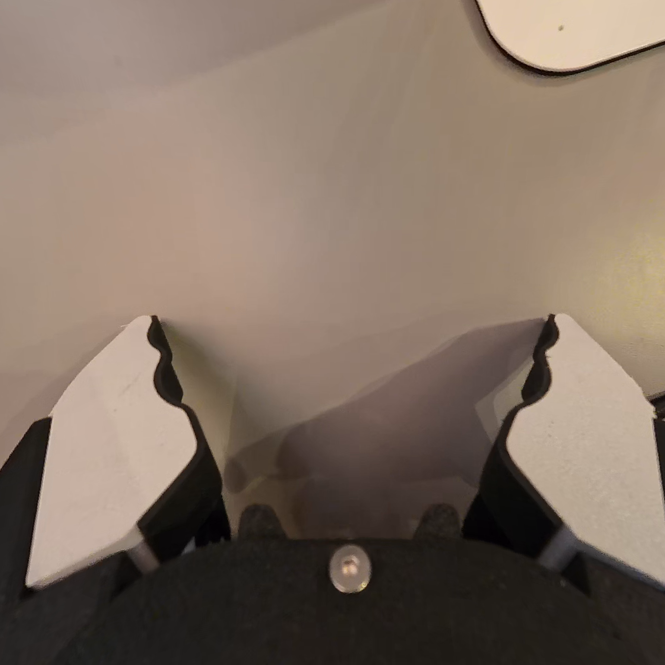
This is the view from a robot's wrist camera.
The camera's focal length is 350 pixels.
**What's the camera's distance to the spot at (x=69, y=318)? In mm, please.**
About 139mm

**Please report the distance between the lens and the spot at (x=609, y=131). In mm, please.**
About 129mm

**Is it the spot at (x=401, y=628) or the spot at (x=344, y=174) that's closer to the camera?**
The spot at (x=401, y=628)

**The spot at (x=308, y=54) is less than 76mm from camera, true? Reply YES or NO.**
NO

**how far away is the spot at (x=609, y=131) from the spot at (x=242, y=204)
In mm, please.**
About 147mm

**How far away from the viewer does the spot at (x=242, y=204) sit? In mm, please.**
About 138mm

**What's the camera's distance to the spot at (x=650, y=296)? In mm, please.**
About 125mm

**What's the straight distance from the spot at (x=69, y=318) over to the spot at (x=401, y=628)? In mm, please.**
About 151mm

